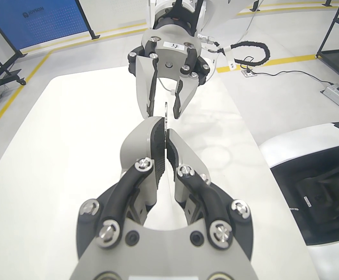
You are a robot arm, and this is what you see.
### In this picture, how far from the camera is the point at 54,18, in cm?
It's 235.1 cm away.

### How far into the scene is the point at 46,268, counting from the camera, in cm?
It's about 22.0 cm away.

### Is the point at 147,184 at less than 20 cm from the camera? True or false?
true

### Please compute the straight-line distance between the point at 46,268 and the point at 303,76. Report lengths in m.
Close to 2.087 m.

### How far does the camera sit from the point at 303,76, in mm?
Looks like 1419 mm.

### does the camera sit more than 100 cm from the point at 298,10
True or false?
true

